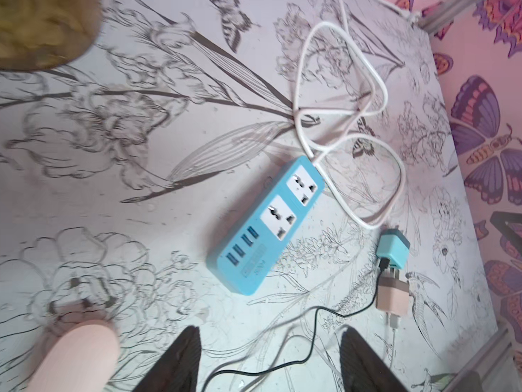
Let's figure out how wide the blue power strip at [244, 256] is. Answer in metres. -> 0.052 metres
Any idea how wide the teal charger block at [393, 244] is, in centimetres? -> 4.8 centimetres
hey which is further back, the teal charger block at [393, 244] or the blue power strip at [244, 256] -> The teal charger block
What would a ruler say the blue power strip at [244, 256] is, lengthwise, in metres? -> 0.159 metres
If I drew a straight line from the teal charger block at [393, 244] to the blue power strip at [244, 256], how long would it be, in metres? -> 0.245 metres
